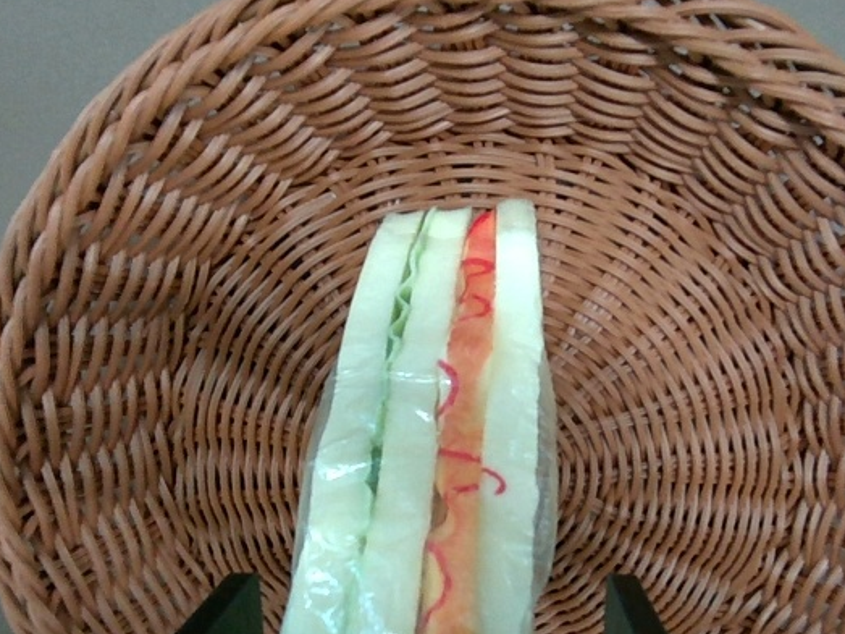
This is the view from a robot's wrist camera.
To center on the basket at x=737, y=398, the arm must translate right.
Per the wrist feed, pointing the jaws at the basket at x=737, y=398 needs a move up.
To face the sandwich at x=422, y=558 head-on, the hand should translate 0 mm to the left and 25 mm up.
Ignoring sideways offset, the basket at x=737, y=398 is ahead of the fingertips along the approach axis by 51 mm.
